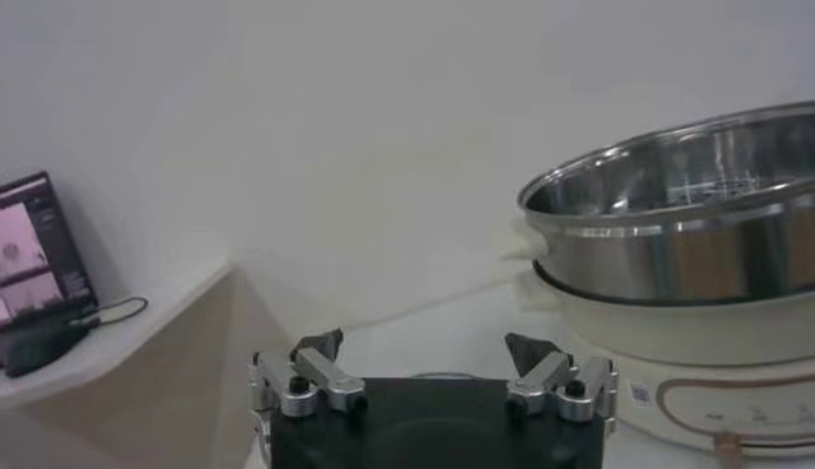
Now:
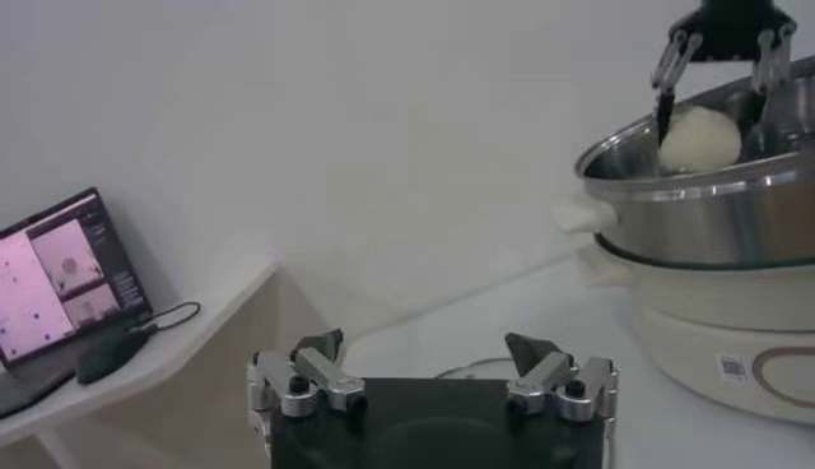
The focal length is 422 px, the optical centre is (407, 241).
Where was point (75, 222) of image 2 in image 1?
[21, 206]
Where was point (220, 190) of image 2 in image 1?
[180, 186]
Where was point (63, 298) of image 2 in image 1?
[1, 284]
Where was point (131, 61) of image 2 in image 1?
[96, 48]
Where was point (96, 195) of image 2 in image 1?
[46, 180]
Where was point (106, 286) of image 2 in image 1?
[50, 274]
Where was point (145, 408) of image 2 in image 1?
[82, 403]
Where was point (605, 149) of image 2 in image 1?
[548, 182]
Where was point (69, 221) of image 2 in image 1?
[14, 204]
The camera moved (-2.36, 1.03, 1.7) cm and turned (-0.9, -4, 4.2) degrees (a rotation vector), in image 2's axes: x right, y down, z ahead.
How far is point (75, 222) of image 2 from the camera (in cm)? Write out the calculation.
In image 1: (21, 206)
Lens distortion: small
With the camera's turn undone = (21, 206) rotated by (0.9, 4, -4.2) degrees = (70, 227)
Disparity in x = 70 − 75 = -5 px, too small to triangulate
Depth by eye ≈ 78.4 cm
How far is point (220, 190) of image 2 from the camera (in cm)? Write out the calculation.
In image 1: (180, 186)
Lens distortion: small
With the camera's turn undone = (180, 186) rotated by (0.9, 4, -4.2) degrees = (213, 196)
Disparity in x = 213 − 220 = -7 px, too small to triangulate
Depth by eye ≈ 76.2 cm
